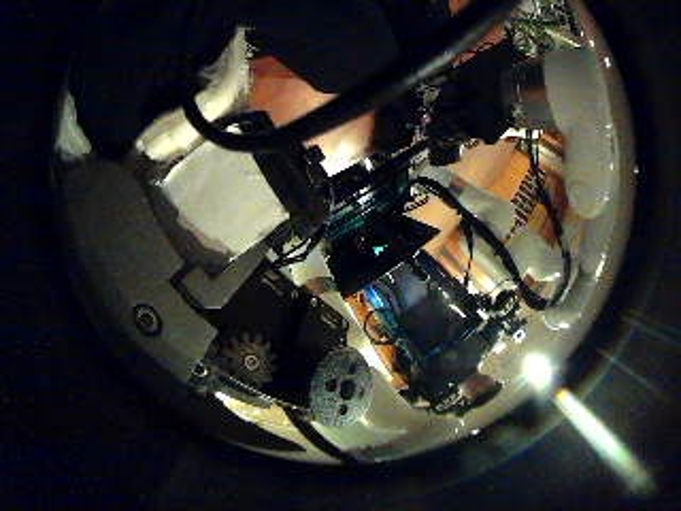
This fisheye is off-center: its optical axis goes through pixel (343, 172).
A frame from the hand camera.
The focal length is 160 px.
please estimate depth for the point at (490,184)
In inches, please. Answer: I'd say 146 in.
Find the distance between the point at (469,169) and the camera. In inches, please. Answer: It's about 95 in away.
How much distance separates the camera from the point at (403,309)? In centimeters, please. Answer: Depth: 59 cm.
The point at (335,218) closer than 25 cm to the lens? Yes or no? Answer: No
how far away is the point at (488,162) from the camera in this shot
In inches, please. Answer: Approximately 112 in.
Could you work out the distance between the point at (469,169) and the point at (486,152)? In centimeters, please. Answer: roughly 74 cm
